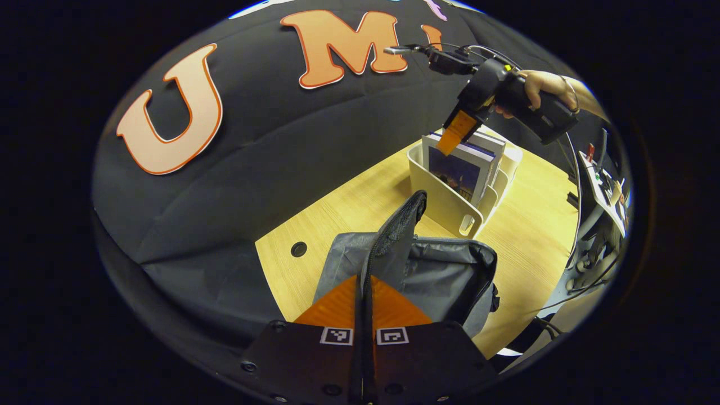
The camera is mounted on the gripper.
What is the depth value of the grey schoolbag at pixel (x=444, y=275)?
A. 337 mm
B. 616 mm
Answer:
A
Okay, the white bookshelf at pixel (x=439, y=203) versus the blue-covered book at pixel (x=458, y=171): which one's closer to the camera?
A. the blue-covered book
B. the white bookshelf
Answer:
A
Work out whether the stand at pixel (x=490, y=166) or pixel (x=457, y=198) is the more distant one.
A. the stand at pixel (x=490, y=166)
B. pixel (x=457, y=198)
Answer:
B
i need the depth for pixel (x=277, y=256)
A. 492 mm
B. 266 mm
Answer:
A
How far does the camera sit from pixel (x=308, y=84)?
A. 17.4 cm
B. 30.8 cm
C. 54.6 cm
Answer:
B
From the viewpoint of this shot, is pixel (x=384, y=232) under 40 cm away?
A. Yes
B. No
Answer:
A
